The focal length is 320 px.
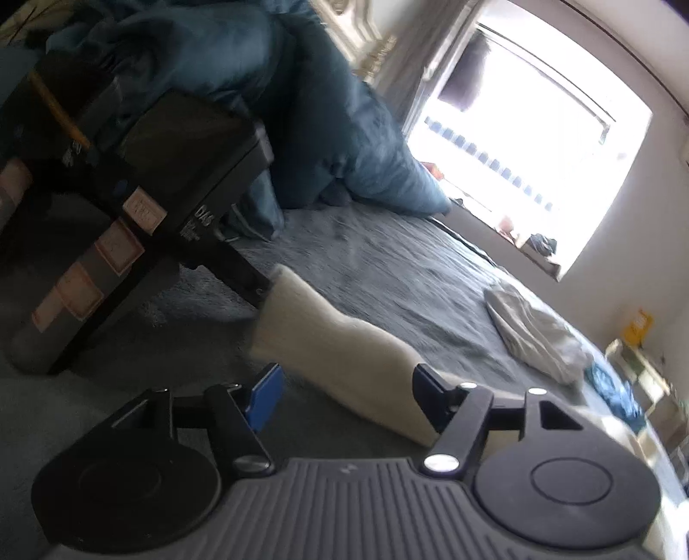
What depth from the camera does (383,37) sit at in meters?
1.384

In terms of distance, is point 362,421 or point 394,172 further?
point 394,172

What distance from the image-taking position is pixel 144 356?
0.162 metres

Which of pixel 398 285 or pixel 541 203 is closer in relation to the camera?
pixel 398 285

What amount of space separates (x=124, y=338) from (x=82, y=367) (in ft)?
0.121

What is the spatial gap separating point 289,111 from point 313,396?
0.411m

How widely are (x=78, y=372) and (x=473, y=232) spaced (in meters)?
2.186

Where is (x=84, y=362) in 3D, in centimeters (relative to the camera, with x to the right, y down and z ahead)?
(-14.6, 3.7, 13.1)

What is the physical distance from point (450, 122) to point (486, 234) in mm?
1141

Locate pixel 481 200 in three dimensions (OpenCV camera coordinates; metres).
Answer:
(1.183, -0.846, 2.573)

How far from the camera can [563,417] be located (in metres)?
0.074

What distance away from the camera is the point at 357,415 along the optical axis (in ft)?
0.720

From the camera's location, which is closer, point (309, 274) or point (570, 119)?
point (309, 274)

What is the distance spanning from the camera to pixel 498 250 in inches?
78.79

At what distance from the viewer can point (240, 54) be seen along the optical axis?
0.291 m

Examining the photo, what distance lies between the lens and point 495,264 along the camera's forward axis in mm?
1395

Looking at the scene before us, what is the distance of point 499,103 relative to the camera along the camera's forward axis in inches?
85.09
